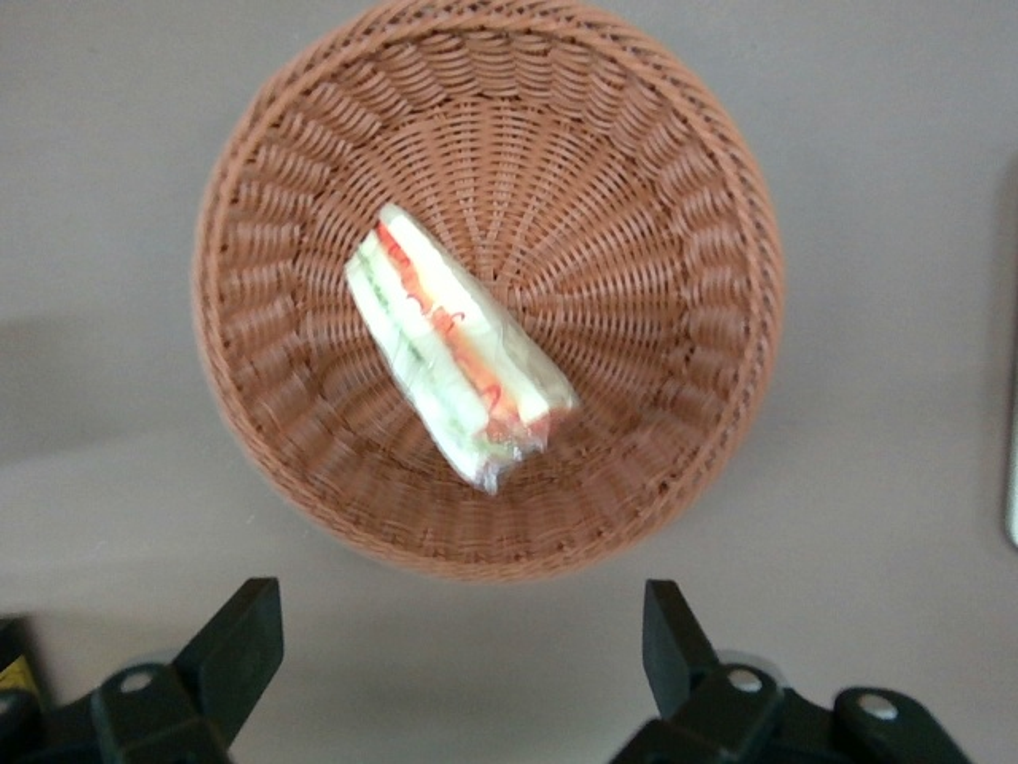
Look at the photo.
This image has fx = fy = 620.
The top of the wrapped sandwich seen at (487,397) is 12.4 cm above the tabletop.
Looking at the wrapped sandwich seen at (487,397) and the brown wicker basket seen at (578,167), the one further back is the brown wicker basket.
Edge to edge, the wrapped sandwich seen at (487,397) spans 5.8 cm.
